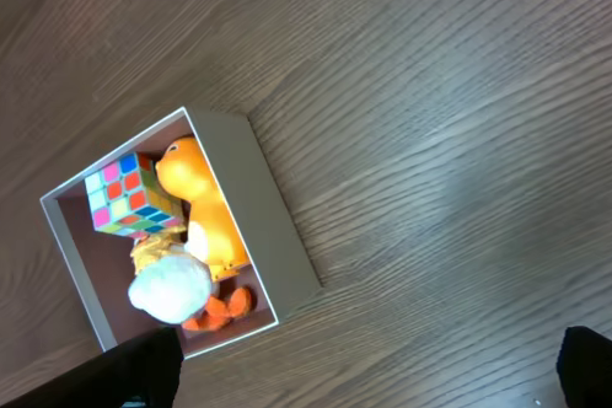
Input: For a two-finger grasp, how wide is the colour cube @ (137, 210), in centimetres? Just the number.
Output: 6.9
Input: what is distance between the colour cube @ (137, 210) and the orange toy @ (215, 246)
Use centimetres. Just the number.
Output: 8.5
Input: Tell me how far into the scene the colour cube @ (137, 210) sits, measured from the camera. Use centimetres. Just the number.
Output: 36.2
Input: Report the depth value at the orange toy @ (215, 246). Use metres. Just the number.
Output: 0.349
